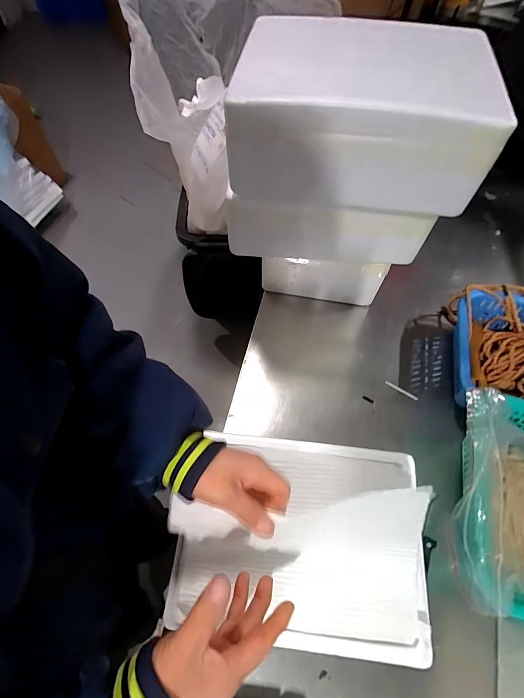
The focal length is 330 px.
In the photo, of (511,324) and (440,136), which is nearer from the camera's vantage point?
(440,136)

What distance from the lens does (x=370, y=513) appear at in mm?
370

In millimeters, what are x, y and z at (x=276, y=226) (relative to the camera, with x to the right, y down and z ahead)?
(21, -179, 500)

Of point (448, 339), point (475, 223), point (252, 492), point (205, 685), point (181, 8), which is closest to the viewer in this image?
point (205, 685)

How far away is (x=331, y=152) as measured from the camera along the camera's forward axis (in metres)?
0.400

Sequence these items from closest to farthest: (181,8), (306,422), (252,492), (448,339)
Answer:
(252,492), (306,422), (448,339), (181,8)

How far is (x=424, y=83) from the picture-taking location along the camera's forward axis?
14.83 inches

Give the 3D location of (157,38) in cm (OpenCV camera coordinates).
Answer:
(-30.5, -90.0, 100.1)

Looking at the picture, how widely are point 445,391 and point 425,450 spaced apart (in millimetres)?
117

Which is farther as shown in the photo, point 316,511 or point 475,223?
point 475,223

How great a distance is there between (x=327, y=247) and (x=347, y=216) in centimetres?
6.4

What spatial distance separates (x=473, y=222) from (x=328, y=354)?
51.3 cm

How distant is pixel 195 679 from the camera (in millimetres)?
224

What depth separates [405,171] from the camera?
0.399 metres

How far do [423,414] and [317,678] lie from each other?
401 mm

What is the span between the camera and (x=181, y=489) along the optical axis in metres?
0.301

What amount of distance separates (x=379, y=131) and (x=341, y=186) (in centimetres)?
7.0

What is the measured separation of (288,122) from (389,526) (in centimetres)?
46.0

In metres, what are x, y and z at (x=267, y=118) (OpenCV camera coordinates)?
(0.006, -0.249, 0.372)

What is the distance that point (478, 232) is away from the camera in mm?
809

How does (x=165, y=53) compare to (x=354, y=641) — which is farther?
(x=165, y=53)

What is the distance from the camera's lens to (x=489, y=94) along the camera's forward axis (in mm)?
356

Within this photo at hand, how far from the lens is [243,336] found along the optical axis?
4.755 feet
